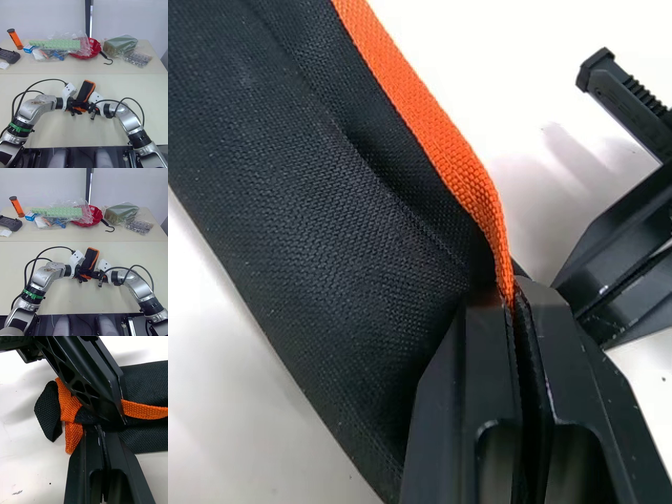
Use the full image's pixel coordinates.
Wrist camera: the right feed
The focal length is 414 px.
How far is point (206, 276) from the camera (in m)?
0.102
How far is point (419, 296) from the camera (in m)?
0.093
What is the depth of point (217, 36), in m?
0.107
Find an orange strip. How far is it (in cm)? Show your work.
Position in the image: (438, 137)
Endpoints: (424, 150), (459, 131)
Span in pixels = sqrt((459 - 424)^2 + (150 - 131)^2) = 40 px
Actual span ≈ 1.0 cm
Distance from the camera = focal length * actual span / span in pixels = 414 * 1.0 / 40 = 10.3 cm
